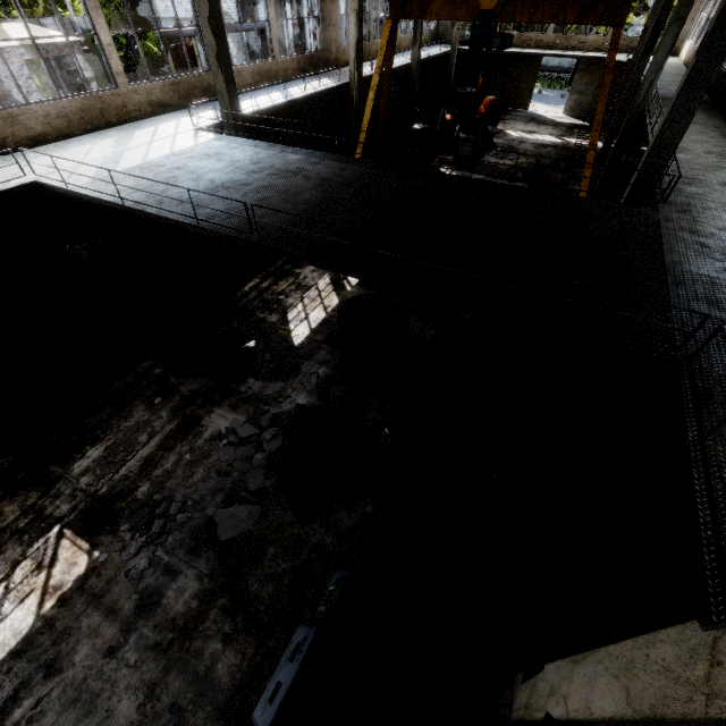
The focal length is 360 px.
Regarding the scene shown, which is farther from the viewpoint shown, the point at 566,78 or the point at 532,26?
the point at 566,78

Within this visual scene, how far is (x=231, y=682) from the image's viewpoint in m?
5.40

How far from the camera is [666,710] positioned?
2.04 m

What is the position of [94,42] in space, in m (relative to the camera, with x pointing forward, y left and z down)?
(25.41, 18.78, -22.43)

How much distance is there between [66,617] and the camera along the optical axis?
5.95 m

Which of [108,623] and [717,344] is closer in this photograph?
[717,344]

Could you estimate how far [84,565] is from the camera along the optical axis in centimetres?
649

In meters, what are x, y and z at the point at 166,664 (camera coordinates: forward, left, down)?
(5.55, 3.01, 4.60)

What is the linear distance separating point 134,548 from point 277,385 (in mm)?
4445

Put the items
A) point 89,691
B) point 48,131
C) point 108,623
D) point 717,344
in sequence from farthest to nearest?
1. point 48,131
2. point 108,623
3. point 89,691
4. point 717,344

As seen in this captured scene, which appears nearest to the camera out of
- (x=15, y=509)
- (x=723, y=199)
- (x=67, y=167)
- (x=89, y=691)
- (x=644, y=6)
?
(x=89, y=691)

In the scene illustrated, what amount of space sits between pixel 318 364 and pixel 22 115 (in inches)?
411

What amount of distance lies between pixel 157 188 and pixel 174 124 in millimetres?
5909

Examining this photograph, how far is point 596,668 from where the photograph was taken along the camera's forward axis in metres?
2.85

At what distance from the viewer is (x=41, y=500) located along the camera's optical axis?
24.0 feet

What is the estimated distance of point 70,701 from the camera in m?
5.25

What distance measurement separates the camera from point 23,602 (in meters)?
6.09

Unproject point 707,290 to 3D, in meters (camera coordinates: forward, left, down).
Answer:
(5.49, -5.21, -1.09)

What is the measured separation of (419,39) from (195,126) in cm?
1833

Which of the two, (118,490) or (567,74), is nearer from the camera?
(118,490)

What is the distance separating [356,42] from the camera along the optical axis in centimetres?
1683

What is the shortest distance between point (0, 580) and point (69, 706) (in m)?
2.63

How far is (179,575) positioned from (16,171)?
10272mm
